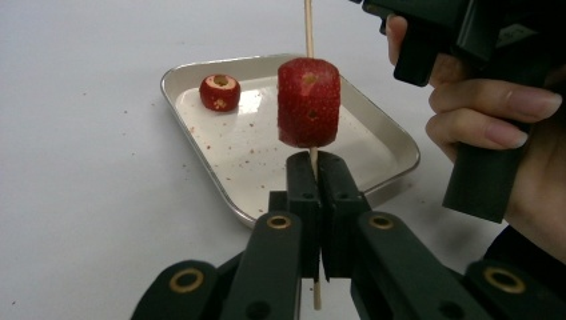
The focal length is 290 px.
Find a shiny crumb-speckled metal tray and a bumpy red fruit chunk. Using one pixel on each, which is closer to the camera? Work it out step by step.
Shiny crumb-speckled metal tray: pixel (390, 143), depth ~ 22.7 cm
Bumpy red fruit chunk: pixel (307, 102), depth ~ 7.9 cm
Depths: 7.9 < 22.7
Answer: bumpy red fruit chunk
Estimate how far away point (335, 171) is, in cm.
8.7
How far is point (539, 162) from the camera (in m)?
0.13
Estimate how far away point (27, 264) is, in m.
0.12
